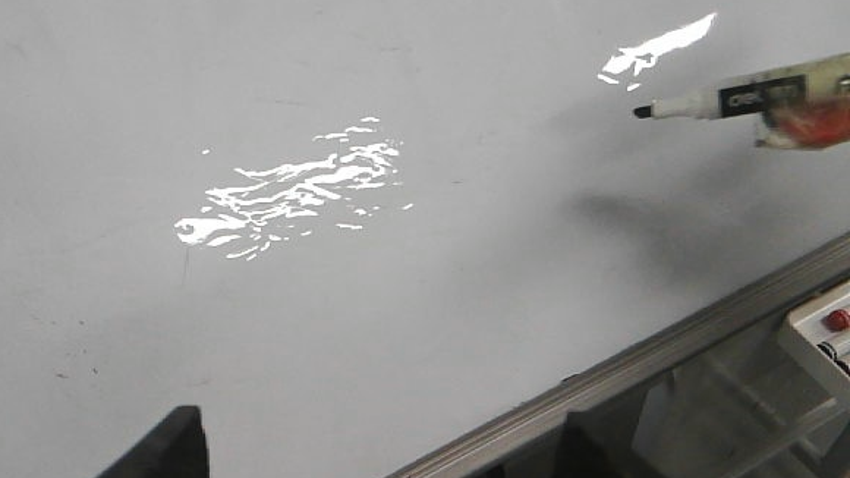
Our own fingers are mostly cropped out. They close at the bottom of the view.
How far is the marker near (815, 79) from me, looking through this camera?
25.7 centimeters

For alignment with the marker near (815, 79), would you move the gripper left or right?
Right

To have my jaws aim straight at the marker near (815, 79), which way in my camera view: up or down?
Up

